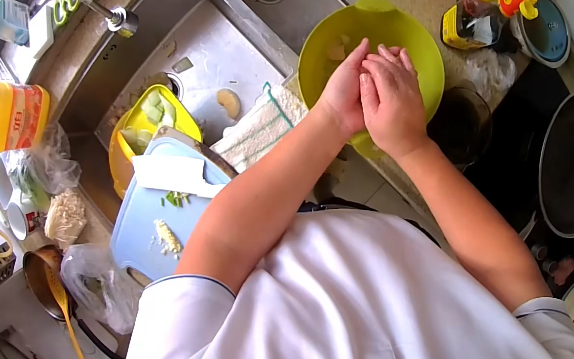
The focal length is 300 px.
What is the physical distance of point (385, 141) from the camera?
0.37 m

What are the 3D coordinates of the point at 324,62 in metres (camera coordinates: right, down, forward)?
(0.061, -0.202, 0.497)

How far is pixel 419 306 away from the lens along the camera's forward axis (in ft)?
0.81

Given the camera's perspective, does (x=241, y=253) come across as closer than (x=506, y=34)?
Yes

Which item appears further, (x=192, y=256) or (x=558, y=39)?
(x=558, y=39)

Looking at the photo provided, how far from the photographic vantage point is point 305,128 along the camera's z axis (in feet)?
1.26

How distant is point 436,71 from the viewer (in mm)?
445

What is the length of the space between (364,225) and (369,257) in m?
0.07

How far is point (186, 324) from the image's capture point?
233 millimetres

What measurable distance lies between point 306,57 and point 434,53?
0.22 metres

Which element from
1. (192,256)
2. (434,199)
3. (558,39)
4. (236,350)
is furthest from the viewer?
(558,39)

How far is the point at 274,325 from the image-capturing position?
0.23 m

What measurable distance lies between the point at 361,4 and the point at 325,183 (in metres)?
0.93

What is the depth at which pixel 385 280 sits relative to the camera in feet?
0.93

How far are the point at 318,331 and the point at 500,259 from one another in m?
0.24

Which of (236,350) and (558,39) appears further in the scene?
(558,39)

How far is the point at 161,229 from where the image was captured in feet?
1.91

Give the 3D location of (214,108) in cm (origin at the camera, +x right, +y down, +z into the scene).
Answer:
(-20.0, -18.1, 78.4)

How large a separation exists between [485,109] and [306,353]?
1.715 feet

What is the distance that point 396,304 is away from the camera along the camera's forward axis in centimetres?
25.3

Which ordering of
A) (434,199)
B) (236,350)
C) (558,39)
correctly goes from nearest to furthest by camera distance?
(236,350)
(434,199)
(558,39)

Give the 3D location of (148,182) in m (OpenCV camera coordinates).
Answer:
(-0.283, 0.015, 0.570)

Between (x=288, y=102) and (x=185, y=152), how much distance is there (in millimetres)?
221
